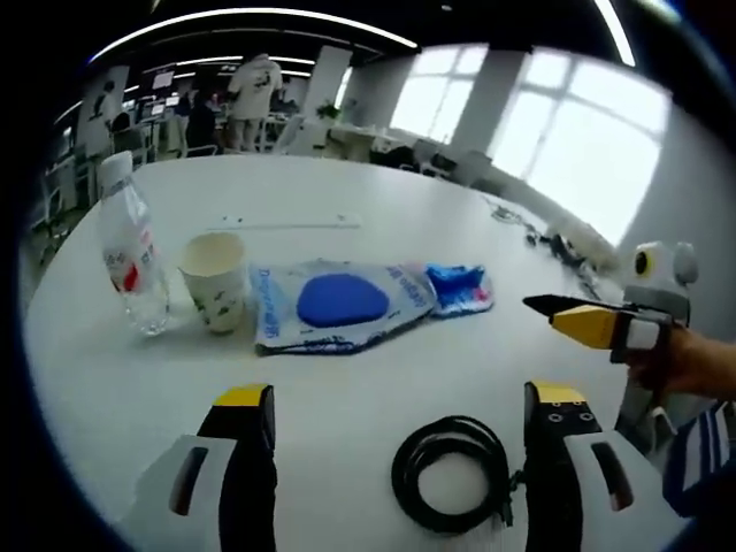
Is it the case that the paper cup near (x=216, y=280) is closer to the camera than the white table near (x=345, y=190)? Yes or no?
Yes.
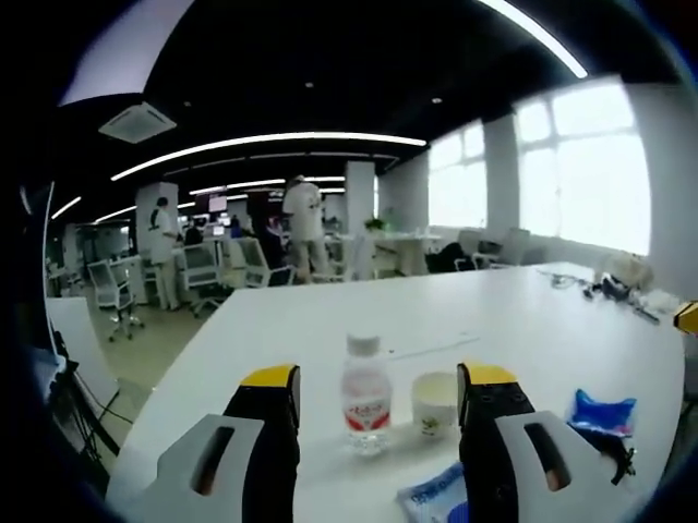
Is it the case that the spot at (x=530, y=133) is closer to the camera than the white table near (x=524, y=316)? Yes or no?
No.
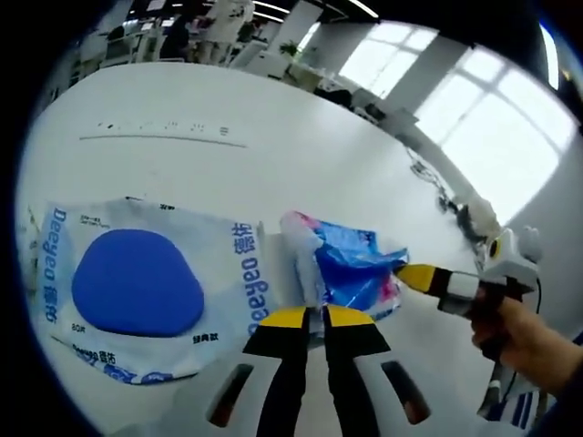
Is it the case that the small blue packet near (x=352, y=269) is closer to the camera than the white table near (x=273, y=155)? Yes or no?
Yes.
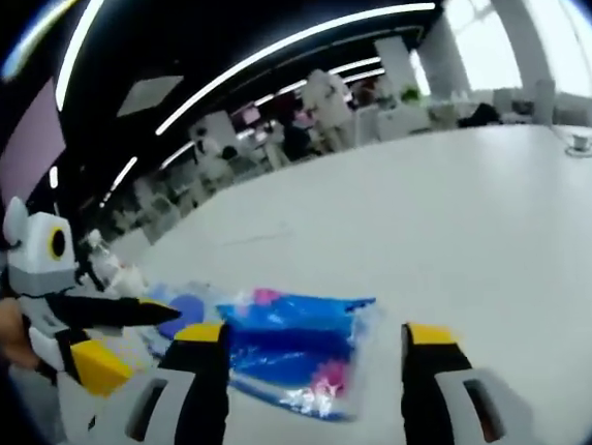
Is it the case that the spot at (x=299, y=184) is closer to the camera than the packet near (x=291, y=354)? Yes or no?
No.
